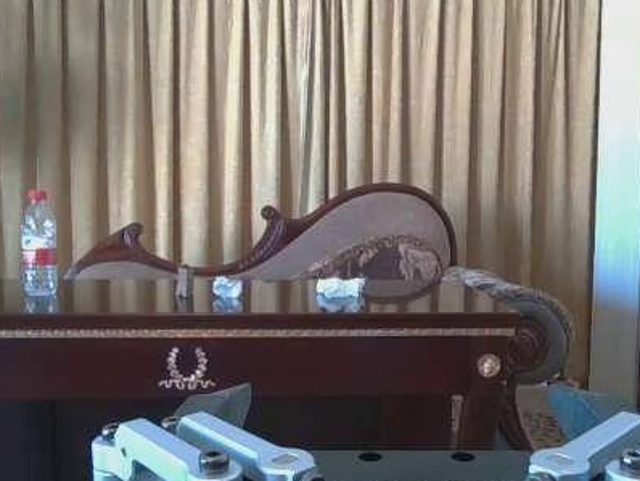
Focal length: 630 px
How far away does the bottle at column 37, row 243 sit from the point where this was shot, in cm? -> Close to 125.3cm.
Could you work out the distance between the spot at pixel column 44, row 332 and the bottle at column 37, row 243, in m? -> I get 0.226m.
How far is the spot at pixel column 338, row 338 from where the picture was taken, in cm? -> It's about 111.1cm away.
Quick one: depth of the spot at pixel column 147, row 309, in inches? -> Depth: 45.4in.
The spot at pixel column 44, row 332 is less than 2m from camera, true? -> Yes.
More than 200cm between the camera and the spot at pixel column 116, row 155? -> Yes.
